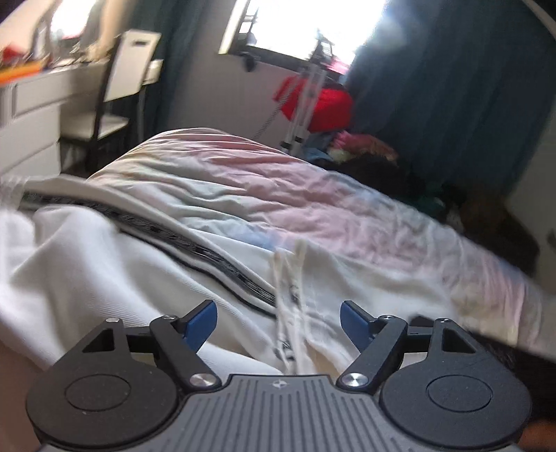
**Point to the chair, then give the depth in centimetres.**
<122, 90>, 98.3 cm

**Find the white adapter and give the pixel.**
not in view

